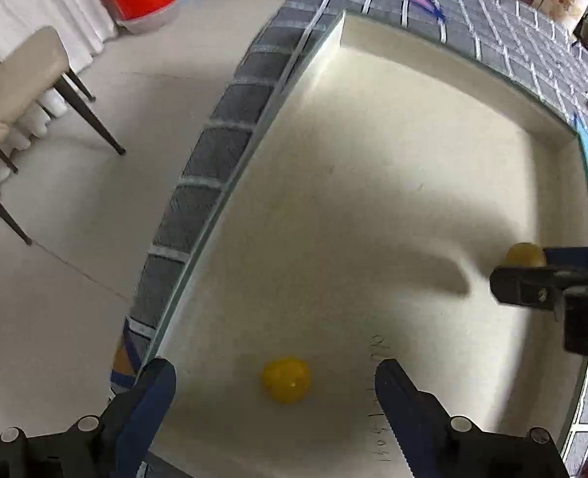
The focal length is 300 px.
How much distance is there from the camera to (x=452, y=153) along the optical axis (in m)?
0.17

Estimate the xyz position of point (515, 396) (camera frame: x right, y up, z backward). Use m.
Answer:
(0.129, -0.082, -0.119)

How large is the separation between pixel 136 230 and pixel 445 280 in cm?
78.7

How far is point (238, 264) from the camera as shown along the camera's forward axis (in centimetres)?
14.1

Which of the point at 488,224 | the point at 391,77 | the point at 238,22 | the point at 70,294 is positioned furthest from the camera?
the point at 238,22

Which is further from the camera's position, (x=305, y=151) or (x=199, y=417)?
(x=305, y=151)

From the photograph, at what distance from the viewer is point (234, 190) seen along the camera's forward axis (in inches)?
4.97

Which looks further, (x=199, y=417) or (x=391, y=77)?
(x=391, y=77)

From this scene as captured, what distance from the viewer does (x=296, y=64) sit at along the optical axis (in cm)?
19.4

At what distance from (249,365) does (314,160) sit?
110 millimetres

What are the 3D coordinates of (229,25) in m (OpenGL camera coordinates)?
(-0.256, 0.947, -1.055)

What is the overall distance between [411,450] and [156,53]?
1412 millimetres

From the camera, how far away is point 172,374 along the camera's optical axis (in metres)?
0.10

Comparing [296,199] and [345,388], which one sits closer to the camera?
[345,388]

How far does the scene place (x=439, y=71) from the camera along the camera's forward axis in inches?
7.39

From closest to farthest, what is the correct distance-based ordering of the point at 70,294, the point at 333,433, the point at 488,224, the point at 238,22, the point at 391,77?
1. the point at 333,433
2. the point at 488,224
3. the point at 391,77
4. the point at 70,294
5. the point at 238,22

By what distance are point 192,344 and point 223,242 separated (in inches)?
2.01

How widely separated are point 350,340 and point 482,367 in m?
0.08

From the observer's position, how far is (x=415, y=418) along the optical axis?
2.76 inches

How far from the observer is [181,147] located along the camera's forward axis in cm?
82.7

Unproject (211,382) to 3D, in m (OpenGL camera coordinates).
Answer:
(-0.037, -0.064, -0.122)

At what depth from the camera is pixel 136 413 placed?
0.07 m

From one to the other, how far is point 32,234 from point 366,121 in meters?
1.10
